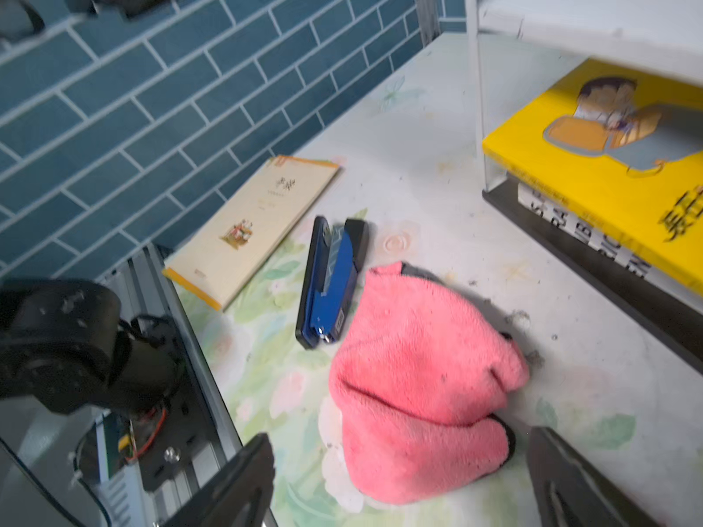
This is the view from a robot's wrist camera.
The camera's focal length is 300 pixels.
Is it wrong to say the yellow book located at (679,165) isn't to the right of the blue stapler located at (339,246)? yes
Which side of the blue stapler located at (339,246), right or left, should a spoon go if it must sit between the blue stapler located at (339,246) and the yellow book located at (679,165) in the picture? right
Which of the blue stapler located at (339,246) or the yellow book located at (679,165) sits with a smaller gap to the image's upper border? the yellow book
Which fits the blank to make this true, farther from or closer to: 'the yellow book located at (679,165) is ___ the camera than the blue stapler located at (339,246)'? closer to
